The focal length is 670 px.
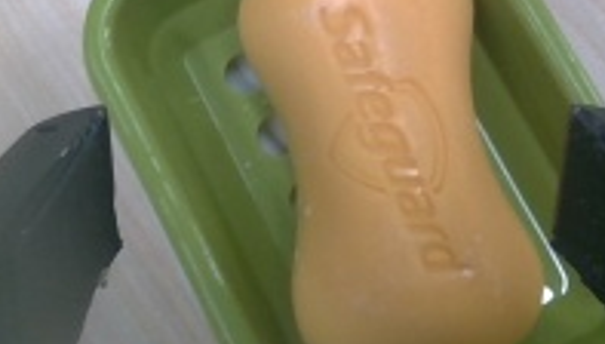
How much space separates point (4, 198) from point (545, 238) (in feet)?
0.42

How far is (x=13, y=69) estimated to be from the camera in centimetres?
17.4

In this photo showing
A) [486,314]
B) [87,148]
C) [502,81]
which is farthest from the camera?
[502,81]

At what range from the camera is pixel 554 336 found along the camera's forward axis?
0.519ft

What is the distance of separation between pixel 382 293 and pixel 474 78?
2.39 inches

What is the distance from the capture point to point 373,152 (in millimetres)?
131

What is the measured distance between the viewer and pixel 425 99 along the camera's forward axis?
0.431 ft

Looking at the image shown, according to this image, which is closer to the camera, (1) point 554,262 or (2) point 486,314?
(2) point 486,314

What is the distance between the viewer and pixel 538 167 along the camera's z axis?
0.520 feet

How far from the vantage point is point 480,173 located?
5.26 inches

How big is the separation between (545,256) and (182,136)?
0.296ft

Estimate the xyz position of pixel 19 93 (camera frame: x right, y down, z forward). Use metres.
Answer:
(-0.075, -0.021, 0.174)

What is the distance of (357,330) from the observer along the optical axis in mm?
132

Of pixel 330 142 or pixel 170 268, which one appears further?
pixel 170 268

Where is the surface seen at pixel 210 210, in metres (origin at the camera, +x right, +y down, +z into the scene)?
(-0.020, 0.008, 0.148)

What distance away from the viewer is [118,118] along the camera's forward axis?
5.45 inches

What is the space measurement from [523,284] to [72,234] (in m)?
0.09
